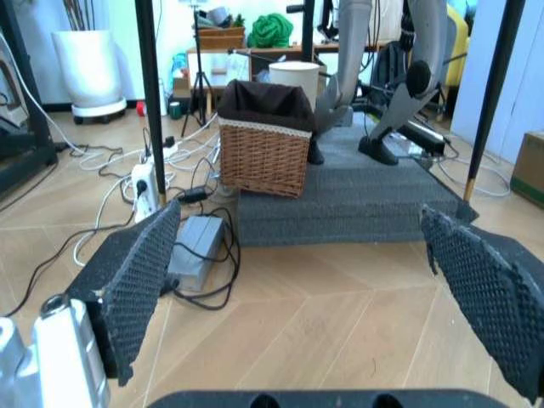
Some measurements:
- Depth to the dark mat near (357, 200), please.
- 36.9 in
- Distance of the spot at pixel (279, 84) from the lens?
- 49.3 in
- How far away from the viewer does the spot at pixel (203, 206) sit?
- 45.7 in
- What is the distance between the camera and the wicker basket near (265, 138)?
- 34.7 in
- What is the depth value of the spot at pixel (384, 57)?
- 82.4 in
